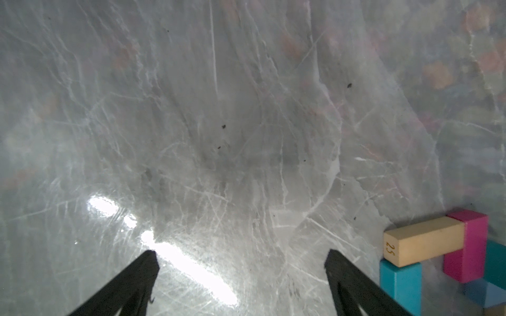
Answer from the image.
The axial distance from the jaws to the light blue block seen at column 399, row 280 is 31 millimeters.
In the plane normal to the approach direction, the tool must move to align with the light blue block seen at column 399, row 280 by 135 millimeters right and 71 millimeters down.
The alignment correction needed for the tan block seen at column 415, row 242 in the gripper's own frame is 148 millimeters right and 43 millimeters down.
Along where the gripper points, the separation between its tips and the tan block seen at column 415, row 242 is 44 millimeters.
